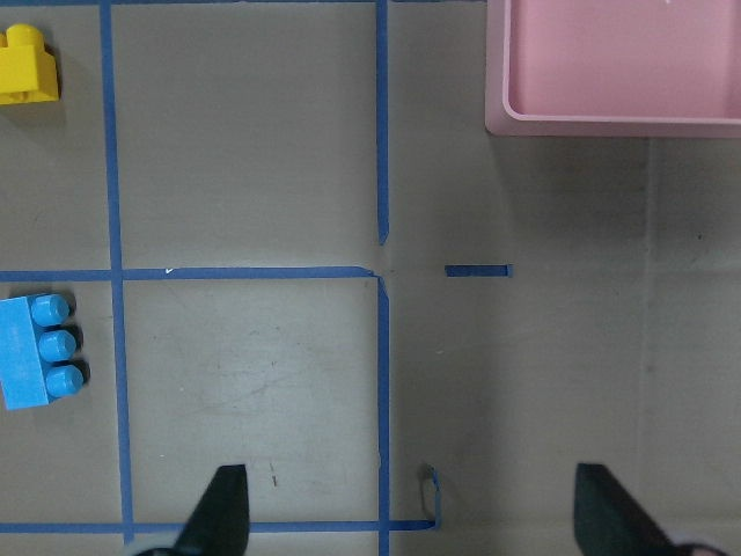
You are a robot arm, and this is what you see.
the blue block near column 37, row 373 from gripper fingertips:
16.7 in
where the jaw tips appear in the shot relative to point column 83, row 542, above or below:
above
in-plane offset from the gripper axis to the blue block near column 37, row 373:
11.9 in to the left; 2.2 in down
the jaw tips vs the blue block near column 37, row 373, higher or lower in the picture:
lower
